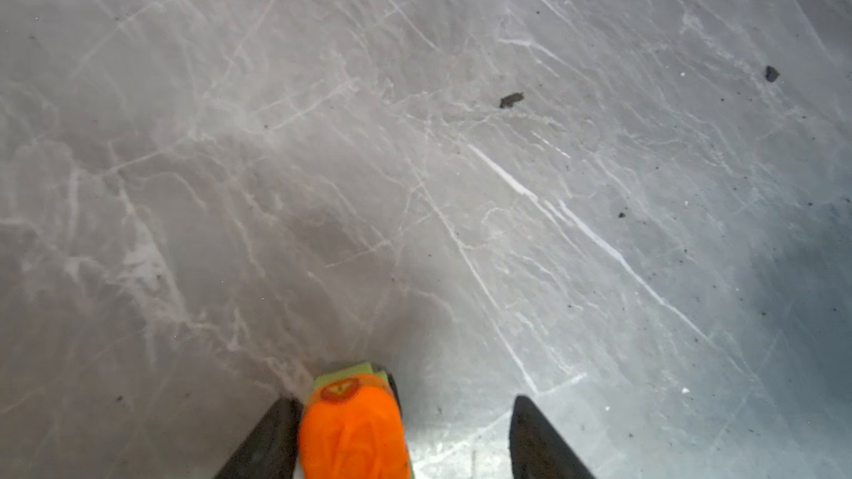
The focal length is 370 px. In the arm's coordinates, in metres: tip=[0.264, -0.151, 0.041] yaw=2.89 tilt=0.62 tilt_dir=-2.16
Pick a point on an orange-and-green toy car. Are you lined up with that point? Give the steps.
Orange-and-green toy car: pixel (354, 456)
Going straight down, the gripper lands at: (400, 421)
Error right in the image ≈ -0.012 m
Error up in the image ≈ -0.004 m
Image right, in the arm's axes = (cos(yaw), sin(yaw)) = (cos(2.89), sin(2.89)) = (-0.969, 0.249)
Image up, in the arm's axes = (-sin(yaw), cos(yaw)) = (-0.249, -0.969)
Move = error right · image right + error up · image up = -0.012 · (-0.969, 0.249) + (-0.004) · (-0.249, -0.969) = (0.013, 0.001) m
Goal = tip + move = (0.264, -0.151) + (0.013, 0.001) = (0.277, -0.150) m
Distance to move = √(0.013² + 0.001²) = 0.013 m
Lined up (within 0.02 m)? 0.013 < 0.02, so yes
